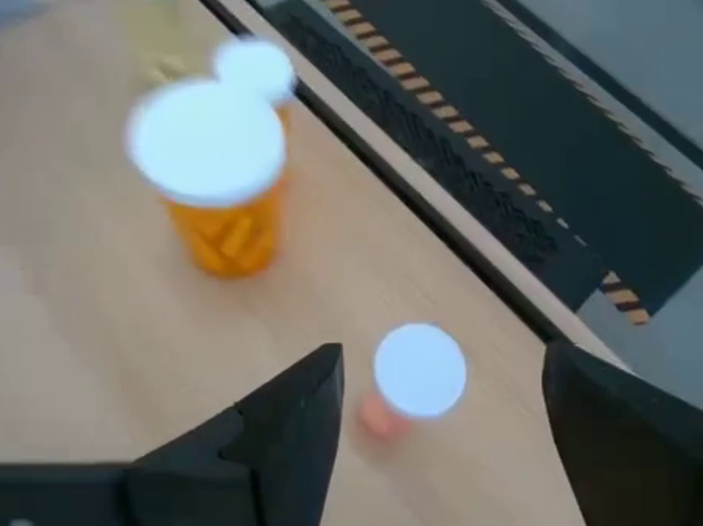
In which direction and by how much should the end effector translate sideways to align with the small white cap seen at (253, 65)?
For the small white cap seen at (253, 65): 6.1 centimetres to the left.
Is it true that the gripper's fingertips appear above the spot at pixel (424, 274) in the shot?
No.
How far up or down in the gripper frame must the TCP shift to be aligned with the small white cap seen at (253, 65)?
Nudge it 6.4 centimetres up.
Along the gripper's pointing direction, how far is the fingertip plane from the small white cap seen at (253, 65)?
9.0 centimetres ahead.
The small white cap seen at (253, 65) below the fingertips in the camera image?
No.
